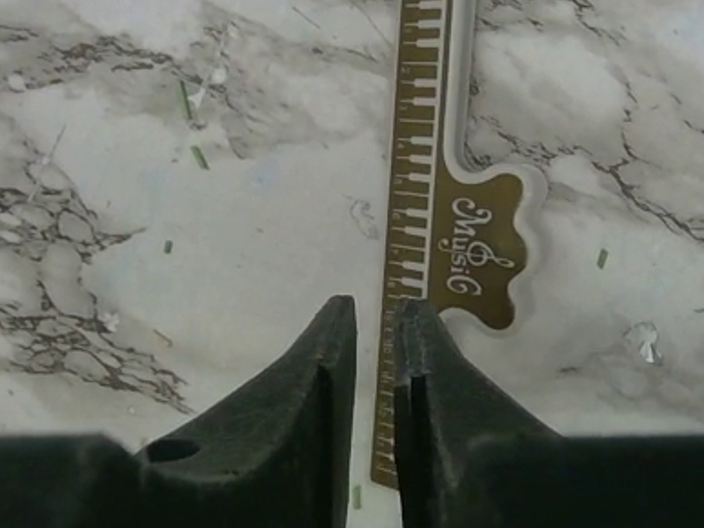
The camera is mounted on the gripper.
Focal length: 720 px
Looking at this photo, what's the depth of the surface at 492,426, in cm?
It's 8.2 centimeters away.
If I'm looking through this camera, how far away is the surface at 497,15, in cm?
Approximately 19.0 centimeters.
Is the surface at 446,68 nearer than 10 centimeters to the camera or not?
no
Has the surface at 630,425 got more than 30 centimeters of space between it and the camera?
no
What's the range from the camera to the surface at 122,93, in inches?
It's about 8.6 inches away.
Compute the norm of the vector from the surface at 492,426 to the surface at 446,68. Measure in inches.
I'd say 5.1 inches.
